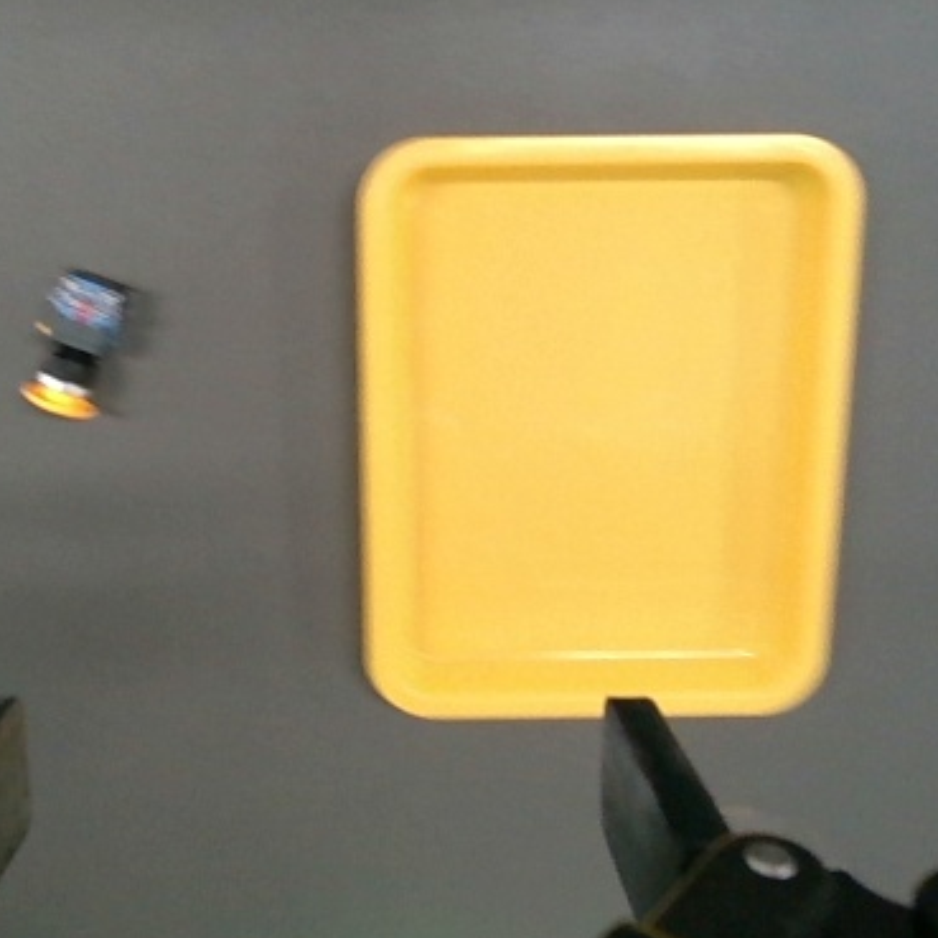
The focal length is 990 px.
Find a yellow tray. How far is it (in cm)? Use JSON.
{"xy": [611, 319], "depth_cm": 55.9}
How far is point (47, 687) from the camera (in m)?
0.616
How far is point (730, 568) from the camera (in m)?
0.587
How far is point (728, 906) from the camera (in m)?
0.096
